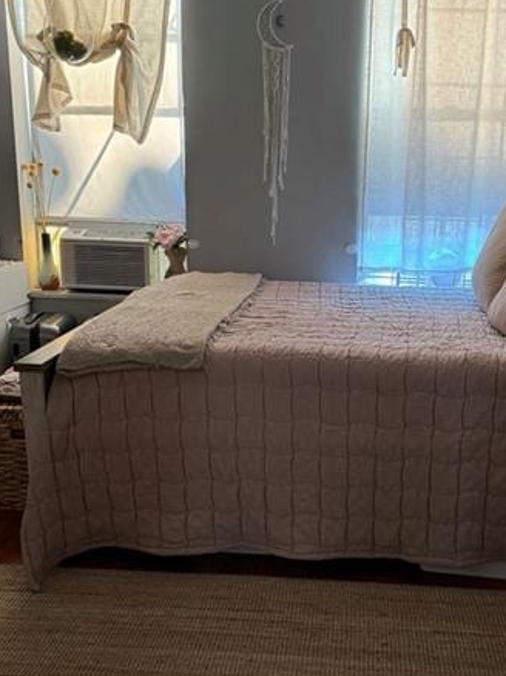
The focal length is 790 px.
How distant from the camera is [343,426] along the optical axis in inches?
91.6

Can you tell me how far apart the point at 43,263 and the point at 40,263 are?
0.02 metres

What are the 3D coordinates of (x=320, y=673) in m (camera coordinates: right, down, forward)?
(0.17, 0.84, 1.92)

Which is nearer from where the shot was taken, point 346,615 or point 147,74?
point 346,615

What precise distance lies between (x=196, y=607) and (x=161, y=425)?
21.4 inches

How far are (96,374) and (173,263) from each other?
1.72 m

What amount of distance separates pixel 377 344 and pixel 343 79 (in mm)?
1893

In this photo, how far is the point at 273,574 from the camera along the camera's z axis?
2.40 meters

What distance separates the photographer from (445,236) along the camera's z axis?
384 centimetres

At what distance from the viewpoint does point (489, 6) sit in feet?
11.9

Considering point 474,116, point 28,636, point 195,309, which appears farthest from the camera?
point 474,116

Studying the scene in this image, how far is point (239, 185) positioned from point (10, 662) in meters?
2.65

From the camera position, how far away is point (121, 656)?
201cm

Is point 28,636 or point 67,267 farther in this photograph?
point 67,267

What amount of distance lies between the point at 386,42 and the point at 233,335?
1.95m

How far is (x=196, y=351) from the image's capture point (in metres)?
2.35

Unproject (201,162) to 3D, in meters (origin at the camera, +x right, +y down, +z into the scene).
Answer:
(-0.25, -0.87, 4.04)

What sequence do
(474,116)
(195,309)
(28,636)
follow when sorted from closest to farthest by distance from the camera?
(28,636)
(195,309)
(474,116)

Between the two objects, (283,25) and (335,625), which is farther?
(283,25)

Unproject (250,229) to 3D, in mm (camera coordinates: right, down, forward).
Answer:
(-9, -545, 4066)

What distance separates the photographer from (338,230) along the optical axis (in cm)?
399

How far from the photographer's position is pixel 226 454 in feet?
7.80

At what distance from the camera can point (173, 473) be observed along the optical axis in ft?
7.90
